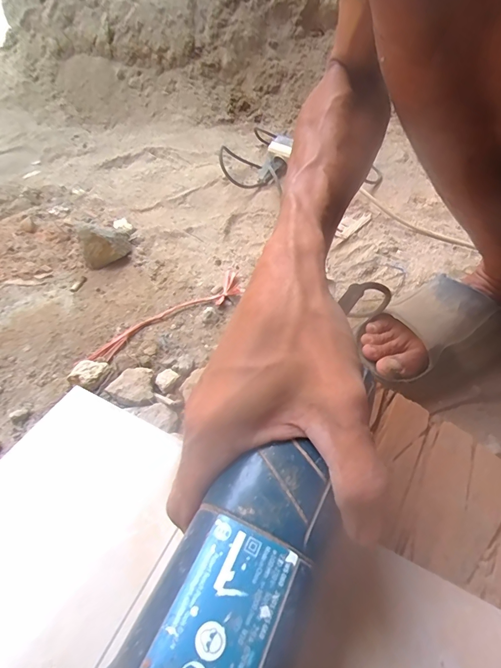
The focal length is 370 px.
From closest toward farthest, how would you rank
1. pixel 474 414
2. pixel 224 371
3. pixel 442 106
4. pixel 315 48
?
1. pixel 224 371
2. pixel 442 106
3. pixel 474 414
4. pixel 315 48

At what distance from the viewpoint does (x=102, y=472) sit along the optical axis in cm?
24.8

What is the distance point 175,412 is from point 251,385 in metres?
0.243

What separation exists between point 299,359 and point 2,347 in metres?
0.428

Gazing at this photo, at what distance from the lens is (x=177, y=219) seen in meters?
0.673

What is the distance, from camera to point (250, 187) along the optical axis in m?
0.731

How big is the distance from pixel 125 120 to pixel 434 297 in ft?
2.748

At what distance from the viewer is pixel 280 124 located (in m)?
0.945

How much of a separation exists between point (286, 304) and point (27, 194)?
733mm

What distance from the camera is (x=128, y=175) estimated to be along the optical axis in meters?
0.775

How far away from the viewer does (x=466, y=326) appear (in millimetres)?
398

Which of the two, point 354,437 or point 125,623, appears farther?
point 125,623

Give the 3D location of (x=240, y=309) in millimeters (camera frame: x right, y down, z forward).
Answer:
(-5, -13, 191)

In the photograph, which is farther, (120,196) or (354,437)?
(120,196)

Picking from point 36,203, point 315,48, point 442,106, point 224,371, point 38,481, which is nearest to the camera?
point 224,371

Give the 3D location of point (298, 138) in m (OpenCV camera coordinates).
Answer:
(0.040, -0.164, 0.306)

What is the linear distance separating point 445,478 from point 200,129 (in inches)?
34.97

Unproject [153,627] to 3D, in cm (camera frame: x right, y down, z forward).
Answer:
(-3.4, 10.4, 13.0)

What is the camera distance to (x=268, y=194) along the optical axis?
2.335ft

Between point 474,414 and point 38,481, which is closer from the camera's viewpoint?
point 38,481

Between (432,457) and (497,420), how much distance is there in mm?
178

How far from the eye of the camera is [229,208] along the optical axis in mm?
694

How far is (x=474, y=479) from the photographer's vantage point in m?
0.267
